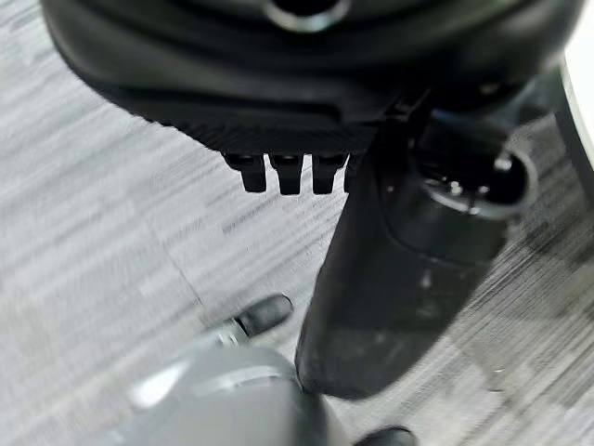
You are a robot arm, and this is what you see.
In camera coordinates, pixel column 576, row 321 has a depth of 63cm.
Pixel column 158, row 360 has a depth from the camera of 56cm.
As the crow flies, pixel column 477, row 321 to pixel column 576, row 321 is 24cm.
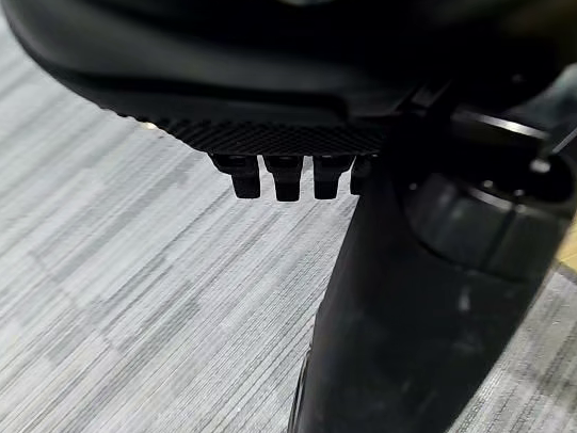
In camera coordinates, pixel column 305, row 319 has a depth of 59cm.
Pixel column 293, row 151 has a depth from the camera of 9cm.
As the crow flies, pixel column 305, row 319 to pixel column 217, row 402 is 21cm.
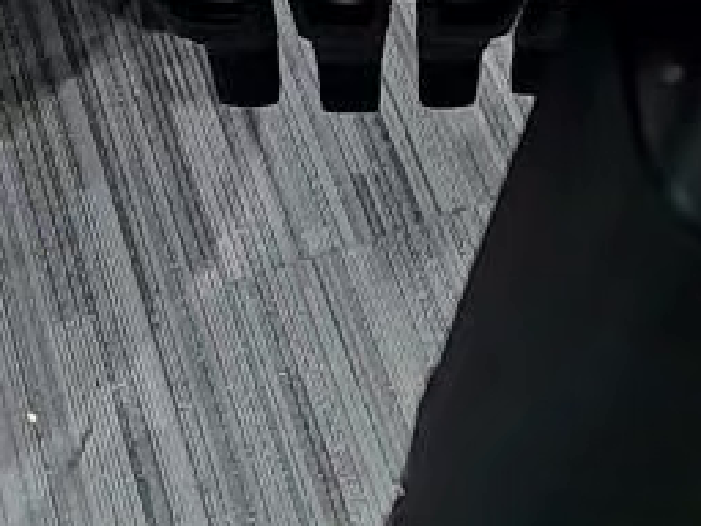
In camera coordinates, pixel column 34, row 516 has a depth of 62cm.
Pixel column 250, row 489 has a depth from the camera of 63cm.
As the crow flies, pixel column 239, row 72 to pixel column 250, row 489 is 52cm.
